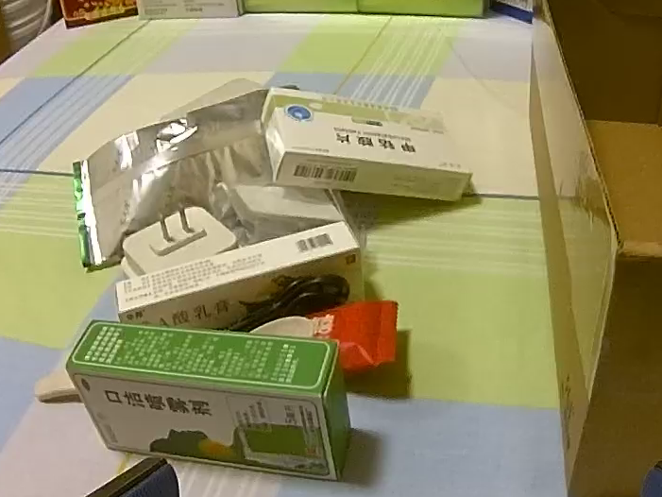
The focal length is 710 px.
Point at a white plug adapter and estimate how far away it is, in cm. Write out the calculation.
Location: (173, 244)
Endpoints: (124, 255), (223, 225)
Size in the image = √((223 - 124)² + (255 - 225)²) = 103 px
True size ≈ 5.9 cm
Depth = focal length · true size / size in the image = 710 · 5.9 / 103 = 40.7 cm
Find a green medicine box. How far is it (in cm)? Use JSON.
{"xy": [215, 400], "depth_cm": 26.7}
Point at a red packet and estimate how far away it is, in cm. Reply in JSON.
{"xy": [362, 338], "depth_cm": 32.5}
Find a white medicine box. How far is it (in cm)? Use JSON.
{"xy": [244, 277], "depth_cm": 33.6}
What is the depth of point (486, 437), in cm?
30.6
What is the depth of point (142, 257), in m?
0.370
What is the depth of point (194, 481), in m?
0.291
